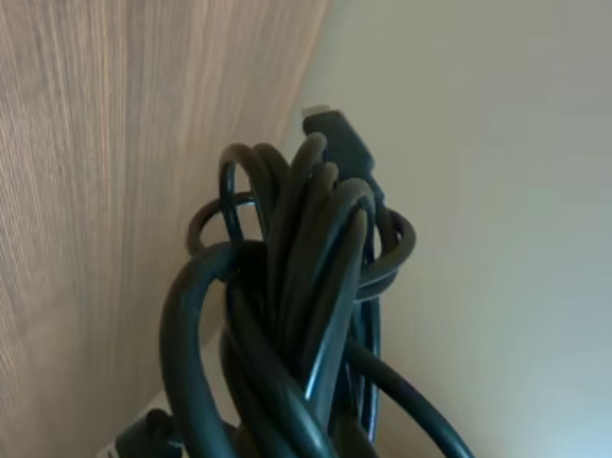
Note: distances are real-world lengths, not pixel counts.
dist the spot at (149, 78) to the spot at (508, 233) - 14 inches
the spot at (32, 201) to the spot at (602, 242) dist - 18 inches
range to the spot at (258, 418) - 3 inches
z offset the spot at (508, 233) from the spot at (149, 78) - 8 inches
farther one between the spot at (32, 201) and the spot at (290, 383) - the spot at (32, 201)
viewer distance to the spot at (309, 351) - 3 inches
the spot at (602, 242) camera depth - 20 inches
